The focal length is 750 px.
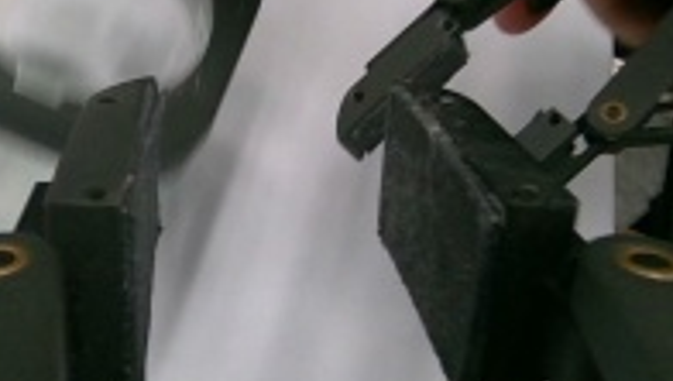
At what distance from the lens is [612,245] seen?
0.262 feet

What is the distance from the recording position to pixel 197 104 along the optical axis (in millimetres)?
159

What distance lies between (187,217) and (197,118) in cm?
8.7

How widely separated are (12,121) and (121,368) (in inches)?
3.25

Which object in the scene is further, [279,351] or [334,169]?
[334,169]

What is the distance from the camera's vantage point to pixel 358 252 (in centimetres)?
26.5

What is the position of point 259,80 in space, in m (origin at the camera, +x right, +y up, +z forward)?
(-0.029, 0.041, 0.274)

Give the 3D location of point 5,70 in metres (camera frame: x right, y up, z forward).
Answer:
(-0.067, 0.024, 0.142)

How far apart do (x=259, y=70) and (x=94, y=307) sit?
0.682ft

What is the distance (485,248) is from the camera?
0.260 ft

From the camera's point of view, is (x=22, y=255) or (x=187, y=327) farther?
(x=187, y=327)

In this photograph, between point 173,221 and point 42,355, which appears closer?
point 42,355

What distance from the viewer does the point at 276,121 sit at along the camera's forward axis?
0.888 ft

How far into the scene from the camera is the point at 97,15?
7.27 inches

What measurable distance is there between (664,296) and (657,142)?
0.114 m

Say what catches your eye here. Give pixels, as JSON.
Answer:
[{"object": "jar", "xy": [56, 42]}]

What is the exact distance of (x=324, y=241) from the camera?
26.0cm

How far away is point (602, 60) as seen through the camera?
1.210 feet
